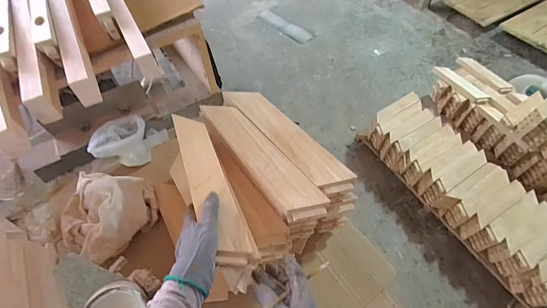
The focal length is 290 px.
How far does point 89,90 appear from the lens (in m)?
0.46

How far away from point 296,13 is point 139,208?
204.7cm

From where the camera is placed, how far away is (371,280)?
0.56m

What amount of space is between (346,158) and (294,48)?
0.93 meters

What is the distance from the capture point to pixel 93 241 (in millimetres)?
535

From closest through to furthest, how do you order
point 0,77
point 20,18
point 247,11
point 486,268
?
point 0,77 → point 20,18 → point 486,268 → point 247,11

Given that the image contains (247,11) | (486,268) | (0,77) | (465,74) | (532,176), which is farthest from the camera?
(247,11)

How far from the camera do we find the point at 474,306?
1.13 metres

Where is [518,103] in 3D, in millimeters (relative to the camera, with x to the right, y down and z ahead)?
(1149, -234, 1348)

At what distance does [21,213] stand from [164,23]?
1.756ft

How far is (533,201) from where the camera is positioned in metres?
1.13

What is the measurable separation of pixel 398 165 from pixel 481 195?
1.087 ft

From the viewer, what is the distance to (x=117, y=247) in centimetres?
55.9

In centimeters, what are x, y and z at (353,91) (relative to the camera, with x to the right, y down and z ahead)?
(49.0, -38.1, 175.3)

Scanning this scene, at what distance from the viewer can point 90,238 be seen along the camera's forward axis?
544mm

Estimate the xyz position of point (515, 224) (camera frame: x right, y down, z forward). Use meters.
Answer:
(0.929, 0.271, 1.104)

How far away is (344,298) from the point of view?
1.784 ft

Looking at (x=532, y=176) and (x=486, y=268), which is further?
(x=532, y=176)

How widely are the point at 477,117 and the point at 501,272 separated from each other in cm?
70.9

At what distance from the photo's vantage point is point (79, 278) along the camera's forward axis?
0.41 metres

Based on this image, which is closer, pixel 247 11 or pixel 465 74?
pixel 465 74

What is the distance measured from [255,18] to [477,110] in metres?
1.61

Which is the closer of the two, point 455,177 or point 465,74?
point 455,177
